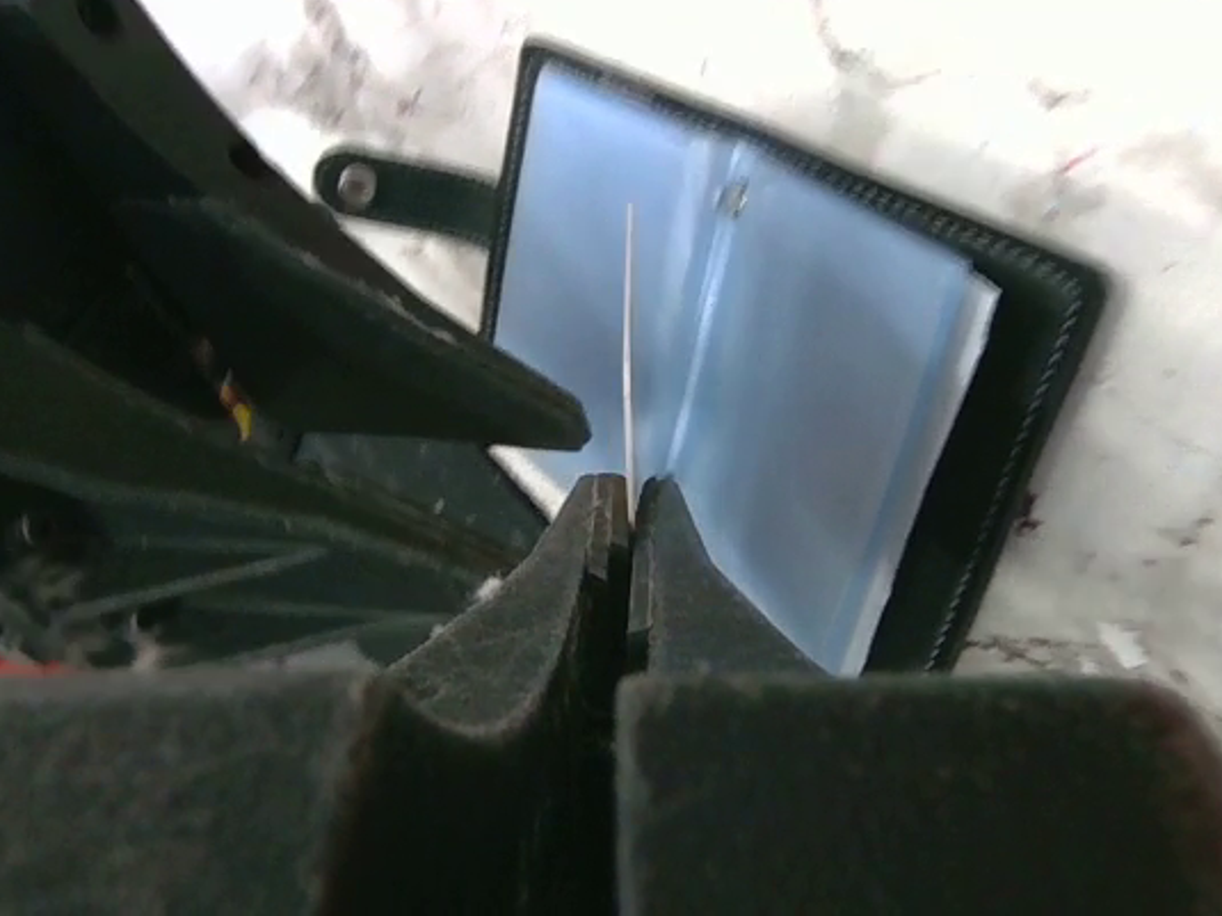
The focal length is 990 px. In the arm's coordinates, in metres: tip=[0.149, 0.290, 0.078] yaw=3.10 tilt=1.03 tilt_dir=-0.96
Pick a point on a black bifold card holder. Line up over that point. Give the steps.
Black bifold card holder: at (839, 334)
Spot straight below the gripper: (827, 453)
Offset right in the image ≈ 0.002 m
Offset up in the image ≈ 0.022 m
Image right, in the arm's axes = (cos(yaw), sin(yaw)) = (cos(3.10), sin(3.10)) = (-0.999, 0.042)
Image up, in the arm's axes = (-sin(yaw), cos(yaw)) = (-0.042, -0.999)
Move = offset right × image right + offset up × image up = 0.002 × (-0.999, 0.042) + 0.022 × (-0.042, -0.999) = (-0.003, -0.022) m
New position = tip + move = (0.149, 0.290) + (-0.003, -0.022) = (0.146, 0.268) m
Length of the move = √((-0.003)² + (-0.022)²) = 0.022 m
Lined up already (within 0.02 m)? 0.022 ≥ 0.02, so no
